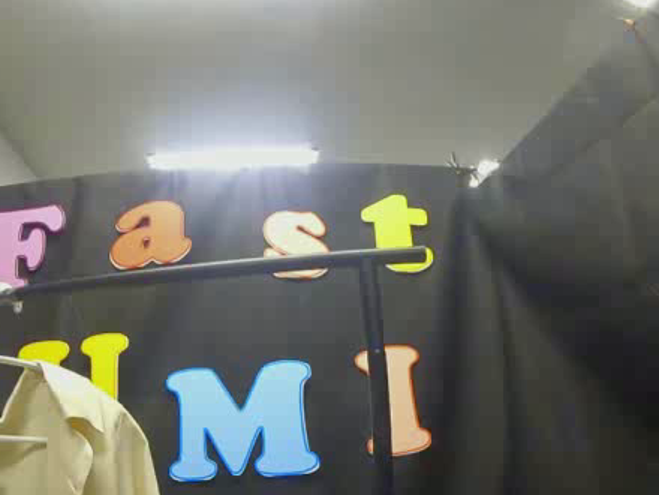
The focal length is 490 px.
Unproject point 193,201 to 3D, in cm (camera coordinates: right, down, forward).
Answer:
(-37.4, -15.6, 131.8)

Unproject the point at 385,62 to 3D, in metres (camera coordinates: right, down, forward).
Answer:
(0.362, -1.235, 2.608)

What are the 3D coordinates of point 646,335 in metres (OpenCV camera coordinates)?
(0.516, 0.117, 0.640)

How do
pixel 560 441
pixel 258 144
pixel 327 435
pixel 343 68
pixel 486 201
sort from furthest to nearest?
pixel 258 144 → pixel 343 68 → pixel 486 201 → pixel 327 435 → pixel 560 441

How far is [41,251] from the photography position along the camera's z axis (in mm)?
1175

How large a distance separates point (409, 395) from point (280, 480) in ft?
1.24

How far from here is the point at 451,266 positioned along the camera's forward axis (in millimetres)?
1279

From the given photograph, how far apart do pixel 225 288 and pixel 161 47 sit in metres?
1.94

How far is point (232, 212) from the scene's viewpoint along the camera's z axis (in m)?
1.31

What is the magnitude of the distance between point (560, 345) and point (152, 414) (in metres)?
0.92

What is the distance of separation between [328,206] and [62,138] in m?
2.45

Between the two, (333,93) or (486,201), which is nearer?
(486,201)

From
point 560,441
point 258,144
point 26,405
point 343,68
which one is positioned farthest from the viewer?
point 258,144

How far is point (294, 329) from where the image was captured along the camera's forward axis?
1.13 m

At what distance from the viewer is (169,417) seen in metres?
0.95

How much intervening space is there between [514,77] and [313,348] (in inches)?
97.58

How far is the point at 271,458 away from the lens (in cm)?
93.8

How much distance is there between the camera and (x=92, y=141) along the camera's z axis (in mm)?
2949

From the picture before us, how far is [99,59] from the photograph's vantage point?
7.631 feet

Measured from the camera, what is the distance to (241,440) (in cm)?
94.8

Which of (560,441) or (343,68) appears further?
(343,68)

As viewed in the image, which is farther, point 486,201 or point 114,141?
point 114,141

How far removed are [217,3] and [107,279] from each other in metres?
2.27
